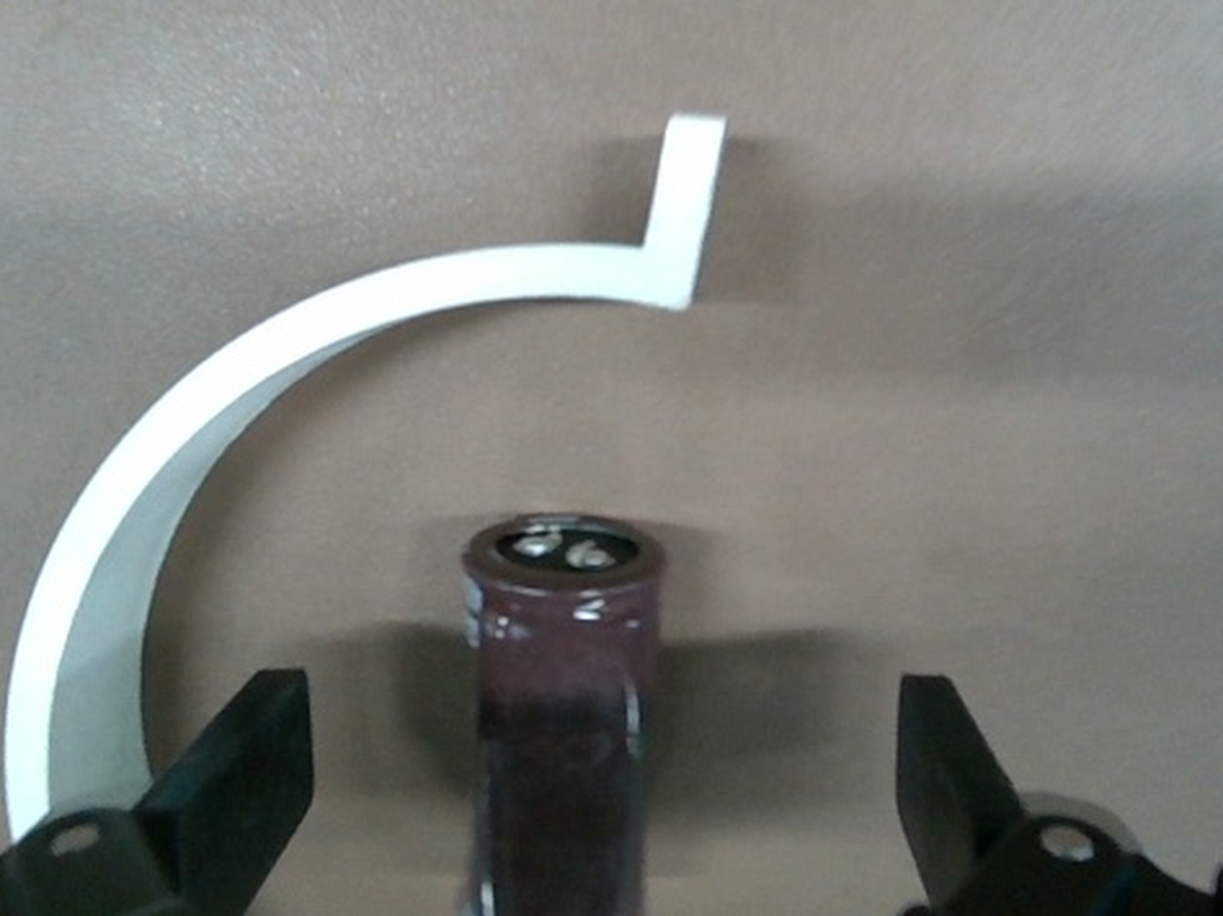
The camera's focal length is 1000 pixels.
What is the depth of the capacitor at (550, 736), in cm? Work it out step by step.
True size ≈ 2.3 cm
Edge pixels: (478, 736), (646, 736)
Size in pixels = 646 − 478 = 168 px
Distance from the camera = focal length × true size ÷ size in pixels = 1000 × 2.3 ÷ 168 = 13.7 cm
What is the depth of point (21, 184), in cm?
15.5
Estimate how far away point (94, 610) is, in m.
0.143
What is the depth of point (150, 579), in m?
0.160
